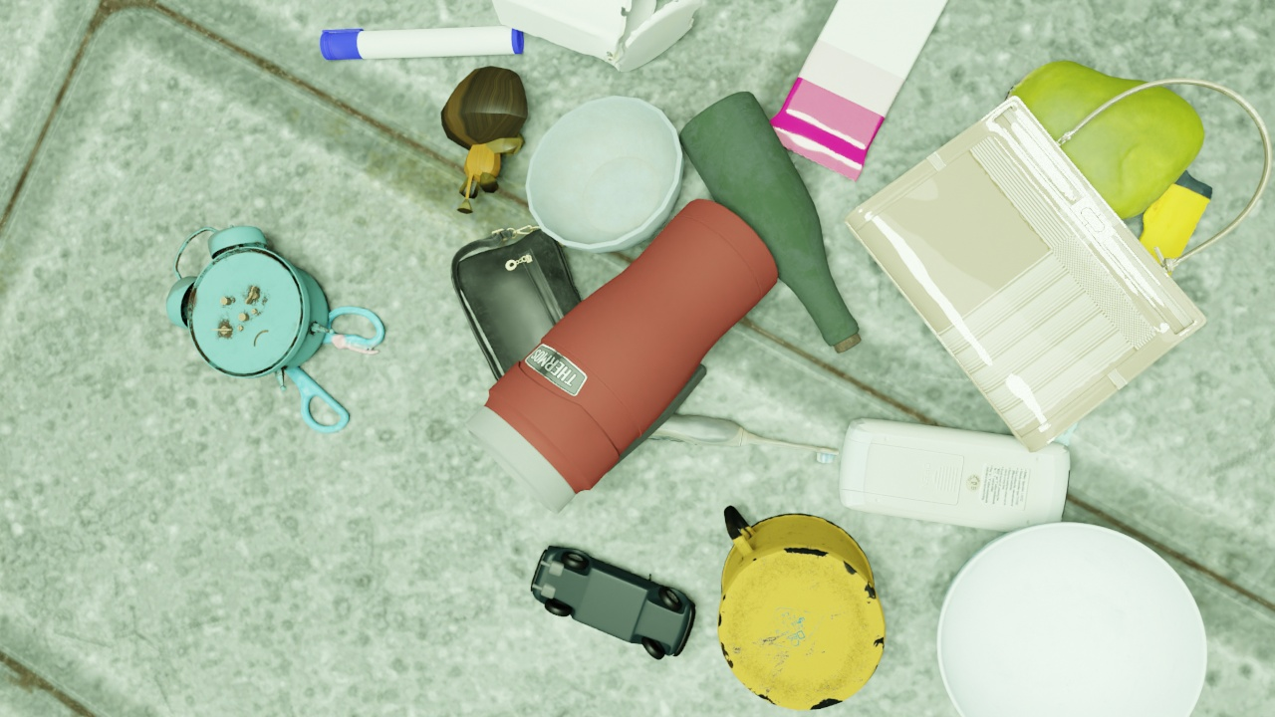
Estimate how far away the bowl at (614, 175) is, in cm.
59.7
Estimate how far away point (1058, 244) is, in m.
0.492
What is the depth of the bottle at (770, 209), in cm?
58.2
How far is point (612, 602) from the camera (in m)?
0.598
